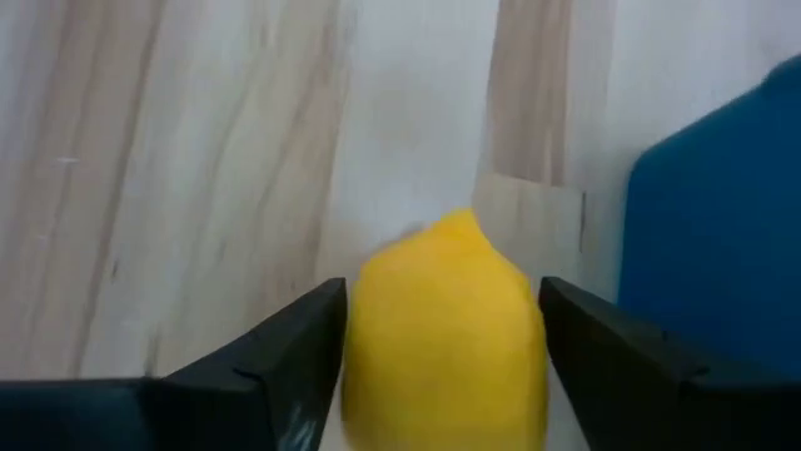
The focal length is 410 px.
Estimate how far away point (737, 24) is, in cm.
15.4
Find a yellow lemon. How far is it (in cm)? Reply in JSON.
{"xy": [443, 388], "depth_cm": 8.2}
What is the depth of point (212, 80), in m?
0.114
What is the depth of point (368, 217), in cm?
12.0
